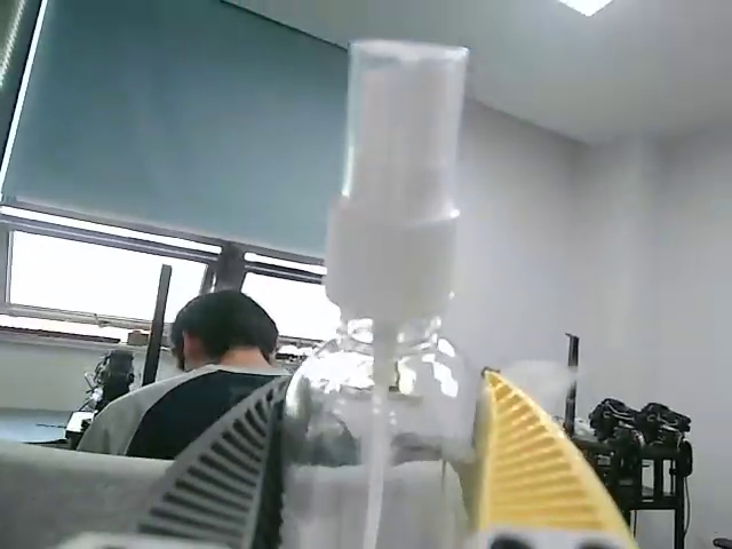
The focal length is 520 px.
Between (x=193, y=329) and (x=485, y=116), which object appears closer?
(x=193, y=329)

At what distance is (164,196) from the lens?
2.02m

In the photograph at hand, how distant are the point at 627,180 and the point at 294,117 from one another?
1.80m

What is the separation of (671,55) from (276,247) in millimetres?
1864

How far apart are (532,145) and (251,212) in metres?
1.67

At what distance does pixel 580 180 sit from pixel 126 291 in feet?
8.11

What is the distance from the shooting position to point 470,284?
2684 mm

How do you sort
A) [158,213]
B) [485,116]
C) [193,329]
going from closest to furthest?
1. [193,329]
2. [158,213]
3. [485,116]

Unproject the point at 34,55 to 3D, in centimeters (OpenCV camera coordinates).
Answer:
(-121.9, -80.4, 188.5)

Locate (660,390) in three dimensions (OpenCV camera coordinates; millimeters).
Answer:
(1388, 548, 2460)

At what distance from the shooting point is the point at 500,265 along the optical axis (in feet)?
9.05

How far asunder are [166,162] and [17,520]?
5.873 ft

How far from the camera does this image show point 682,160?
259.3 centimetres

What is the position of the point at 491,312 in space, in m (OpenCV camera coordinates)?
(0.646, 0.197, 2.710)

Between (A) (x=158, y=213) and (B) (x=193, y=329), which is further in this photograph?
(A) (x=158, y=213)

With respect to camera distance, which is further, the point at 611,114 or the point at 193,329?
the point at 611,114

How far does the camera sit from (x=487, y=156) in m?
2.79

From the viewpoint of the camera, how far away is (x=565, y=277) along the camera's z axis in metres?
2.90

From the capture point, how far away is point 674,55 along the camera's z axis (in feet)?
7.17

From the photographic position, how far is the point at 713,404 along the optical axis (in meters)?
2.28

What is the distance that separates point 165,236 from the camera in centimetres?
212.3

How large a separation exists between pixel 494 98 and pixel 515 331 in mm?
1236

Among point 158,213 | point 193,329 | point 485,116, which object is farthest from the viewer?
point 485,116
